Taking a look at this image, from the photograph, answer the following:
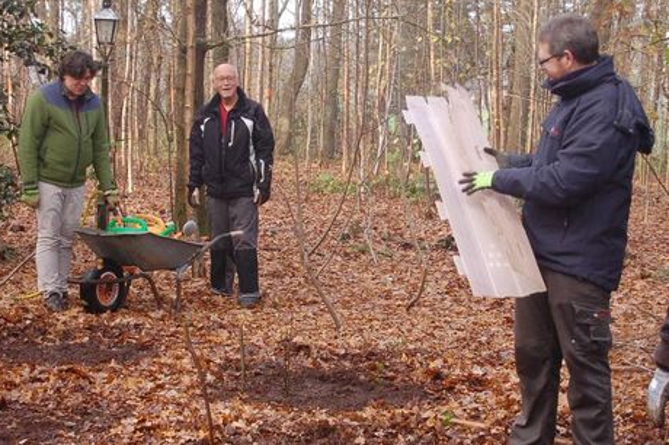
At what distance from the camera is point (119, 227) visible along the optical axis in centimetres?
730

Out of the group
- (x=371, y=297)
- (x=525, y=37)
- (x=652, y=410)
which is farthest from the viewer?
(x=525, y=37)

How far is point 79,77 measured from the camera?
708cm

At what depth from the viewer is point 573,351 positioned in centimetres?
379

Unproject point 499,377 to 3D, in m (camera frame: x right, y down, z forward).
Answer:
(1.13, 1.06, 5.93)

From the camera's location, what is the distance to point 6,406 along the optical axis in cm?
519

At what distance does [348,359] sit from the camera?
6.38 metres

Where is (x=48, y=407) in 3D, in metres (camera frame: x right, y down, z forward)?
(-1.74, 1.13, 5.23)

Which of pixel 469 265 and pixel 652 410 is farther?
pixel 469 265

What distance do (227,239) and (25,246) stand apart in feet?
12.1

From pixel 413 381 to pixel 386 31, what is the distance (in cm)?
1131

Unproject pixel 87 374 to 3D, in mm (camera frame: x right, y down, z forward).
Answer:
(-1656, 1021, 5794)

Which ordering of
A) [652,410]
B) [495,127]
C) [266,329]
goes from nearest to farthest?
[652,410], [266,329], [495,127]

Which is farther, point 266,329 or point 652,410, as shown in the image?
point 266,329

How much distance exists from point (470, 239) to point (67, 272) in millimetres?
4803

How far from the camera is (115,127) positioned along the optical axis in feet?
56.0

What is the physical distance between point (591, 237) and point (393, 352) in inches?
121

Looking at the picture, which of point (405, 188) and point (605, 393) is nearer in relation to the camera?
point (605, 393)

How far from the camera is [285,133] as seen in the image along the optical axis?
92.8ft

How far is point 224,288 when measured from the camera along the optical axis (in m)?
8.35

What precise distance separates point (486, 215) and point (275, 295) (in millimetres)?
4844

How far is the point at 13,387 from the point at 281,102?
2741cm

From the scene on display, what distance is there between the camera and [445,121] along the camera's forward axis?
413 cm
